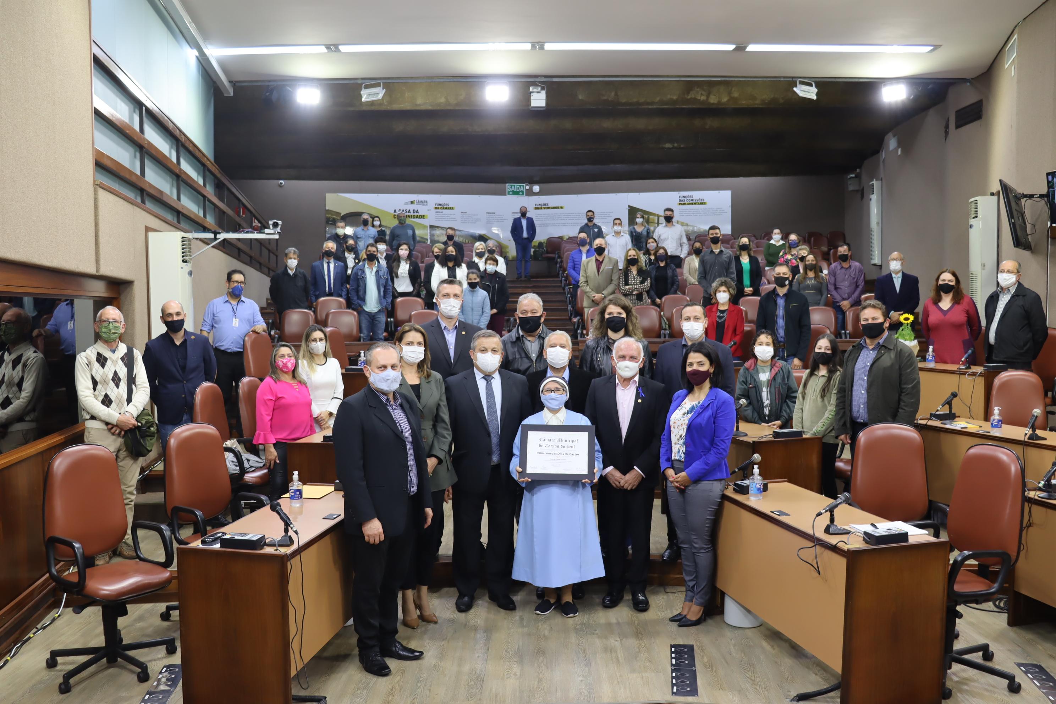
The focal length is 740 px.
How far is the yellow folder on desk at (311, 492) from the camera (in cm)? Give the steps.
Endpoints: (281, 496), (334, 487)
Real size ≈ 28.2 cm
Size in the image = √((334 − 281)² + (496 − 487)²) = 54 px
Distance from the camera = focal length × real size / size in the image = 740 × 28.2 / 54 = 386.4 cm
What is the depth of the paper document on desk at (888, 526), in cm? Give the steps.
Endpoints: (848, 526), (927, 530)
Real size ≈ 32.8 cm
Size in the image = √((927 − 848)² + (530 − 526)²) = 79 px
Distance from the camera = focal length × real size / size in the image = 740 × 32.8 / 79 = 307.2 cm
